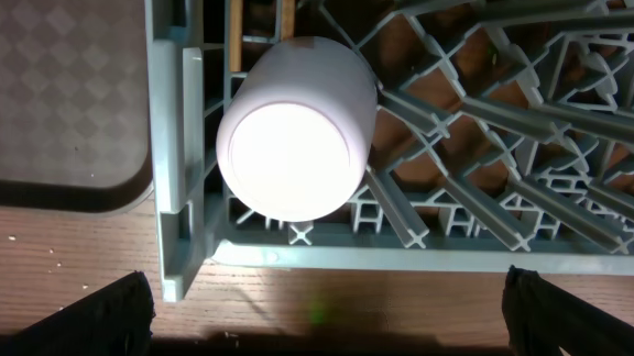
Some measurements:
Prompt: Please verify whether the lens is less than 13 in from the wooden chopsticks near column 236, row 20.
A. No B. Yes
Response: B. Yes

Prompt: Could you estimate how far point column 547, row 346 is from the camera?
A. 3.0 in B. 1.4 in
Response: A. 3.0 in

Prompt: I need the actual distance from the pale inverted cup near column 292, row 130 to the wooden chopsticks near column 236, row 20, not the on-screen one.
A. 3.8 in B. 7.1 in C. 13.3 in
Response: A. 3.8 in

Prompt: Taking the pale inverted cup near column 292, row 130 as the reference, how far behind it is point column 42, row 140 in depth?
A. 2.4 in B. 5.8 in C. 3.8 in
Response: C. 3.8 in

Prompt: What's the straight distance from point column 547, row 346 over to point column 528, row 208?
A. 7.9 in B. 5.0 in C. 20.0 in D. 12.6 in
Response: A. 7.9 in

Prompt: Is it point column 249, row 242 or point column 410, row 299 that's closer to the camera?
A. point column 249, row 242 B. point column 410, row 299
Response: A. point column 249, row 242

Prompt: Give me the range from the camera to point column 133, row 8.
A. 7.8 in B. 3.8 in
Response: A. 7.8 in

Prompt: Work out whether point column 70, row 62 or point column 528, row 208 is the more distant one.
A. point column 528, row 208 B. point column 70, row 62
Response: A. point column 528, row 208

